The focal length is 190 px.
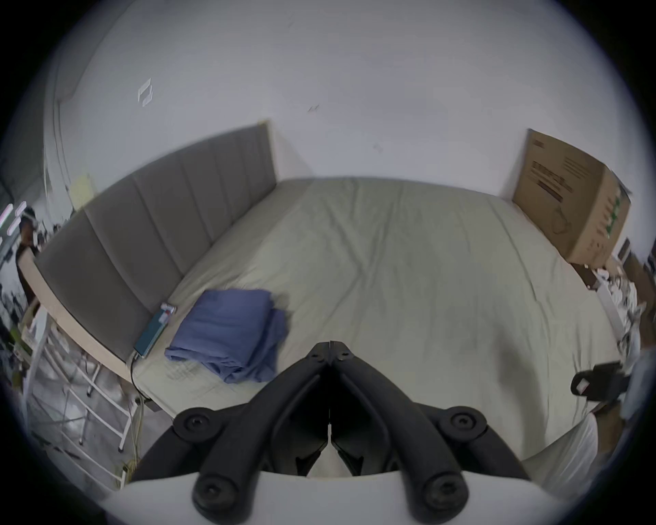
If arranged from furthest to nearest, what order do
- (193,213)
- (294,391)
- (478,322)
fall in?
(193,213) → (478,322) → (294,391)

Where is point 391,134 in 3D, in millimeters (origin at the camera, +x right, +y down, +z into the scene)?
(325, -663, 822)

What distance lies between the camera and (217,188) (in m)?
0.604

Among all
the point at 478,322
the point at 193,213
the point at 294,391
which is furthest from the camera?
the point at 193,213

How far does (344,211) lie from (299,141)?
0.584m

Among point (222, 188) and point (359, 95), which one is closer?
point (222, 188)

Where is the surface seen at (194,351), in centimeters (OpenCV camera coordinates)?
(-25.1, 16.6, 28.4)

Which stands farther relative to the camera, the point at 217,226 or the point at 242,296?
the point at 217,226

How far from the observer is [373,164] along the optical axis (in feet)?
3.139

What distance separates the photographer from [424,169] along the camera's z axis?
0.905 m

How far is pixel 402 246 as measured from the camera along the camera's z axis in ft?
1.702

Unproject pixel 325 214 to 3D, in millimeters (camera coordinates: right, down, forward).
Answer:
(-12, -177, 690)

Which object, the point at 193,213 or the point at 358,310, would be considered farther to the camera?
the point at 193,213

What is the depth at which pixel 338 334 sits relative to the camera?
0.343 meters

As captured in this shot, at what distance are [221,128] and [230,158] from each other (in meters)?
0.577

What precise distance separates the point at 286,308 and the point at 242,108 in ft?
3.756

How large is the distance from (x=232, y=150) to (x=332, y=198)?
1.529ft

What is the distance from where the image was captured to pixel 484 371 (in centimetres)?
24.2

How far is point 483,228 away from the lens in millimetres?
575

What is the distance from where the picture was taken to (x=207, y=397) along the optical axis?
0.819 feet

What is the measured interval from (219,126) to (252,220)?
80.7 centimetres

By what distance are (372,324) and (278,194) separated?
0.790 m

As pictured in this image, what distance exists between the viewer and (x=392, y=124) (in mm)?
788
